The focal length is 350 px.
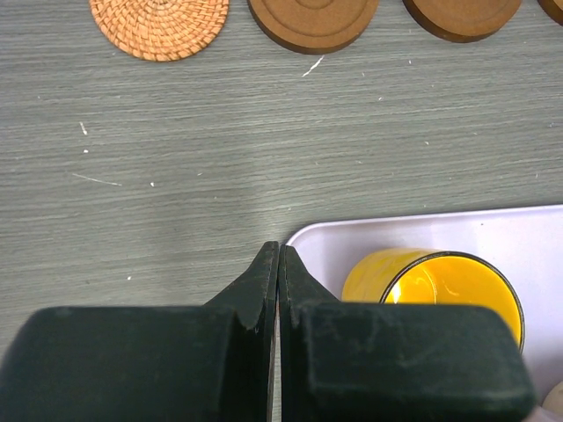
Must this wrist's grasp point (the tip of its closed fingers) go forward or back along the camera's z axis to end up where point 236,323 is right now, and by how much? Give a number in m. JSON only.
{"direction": "back", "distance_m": 0.109}

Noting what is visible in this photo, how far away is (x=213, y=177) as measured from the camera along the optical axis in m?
0.267

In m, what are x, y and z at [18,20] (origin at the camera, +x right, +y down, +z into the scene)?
(-0.200, -0.146, 0.259)

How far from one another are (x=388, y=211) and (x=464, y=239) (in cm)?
6.8

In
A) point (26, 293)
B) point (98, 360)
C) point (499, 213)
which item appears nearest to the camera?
point (98, 360)

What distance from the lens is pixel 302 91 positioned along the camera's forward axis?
0.912 ft

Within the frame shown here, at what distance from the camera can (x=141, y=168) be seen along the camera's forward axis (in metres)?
0.262

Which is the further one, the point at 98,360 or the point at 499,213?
the point at 499,213

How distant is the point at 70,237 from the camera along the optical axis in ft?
0.834

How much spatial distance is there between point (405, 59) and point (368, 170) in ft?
0.332

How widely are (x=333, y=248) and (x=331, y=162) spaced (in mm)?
69

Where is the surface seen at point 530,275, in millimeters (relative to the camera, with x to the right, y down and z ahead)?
(210, 53, 286)

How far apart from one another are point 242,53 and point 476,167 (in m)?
0.217

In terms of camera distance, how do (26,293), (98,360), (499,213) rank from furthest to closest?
(499,213) > (26,293) > (98,360)

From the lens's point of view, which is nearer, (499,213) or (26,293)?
(26,293)

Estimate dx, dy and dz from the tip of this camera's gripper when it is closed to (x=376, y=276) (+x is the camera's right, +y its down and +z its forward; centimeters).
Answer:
(6.1, 2.2, 6.2)

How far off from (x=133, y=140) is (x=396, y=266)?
0.210 m

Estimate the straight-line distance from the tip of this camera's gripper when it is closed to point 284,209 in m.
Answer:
0.124

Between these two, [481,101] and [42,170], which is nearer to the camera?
[42,170]

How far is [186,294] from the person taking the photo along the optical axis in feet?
0.855

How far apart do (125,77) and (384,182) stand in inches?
8.69

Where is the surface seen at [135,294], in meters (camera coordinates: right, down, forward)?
(-0.109, 0.062, 0.257)

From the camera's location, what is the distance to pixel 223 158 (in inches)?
10.58

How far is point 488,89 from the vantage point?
0.295m

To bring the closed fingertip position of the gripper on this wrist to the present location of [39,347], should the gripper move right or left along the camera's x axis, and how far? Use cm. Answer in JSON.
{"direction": "left", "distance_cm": 2.0}

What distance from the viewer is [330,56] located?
28.2 cm

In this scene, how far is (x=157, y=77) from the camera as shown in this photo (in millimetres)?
267
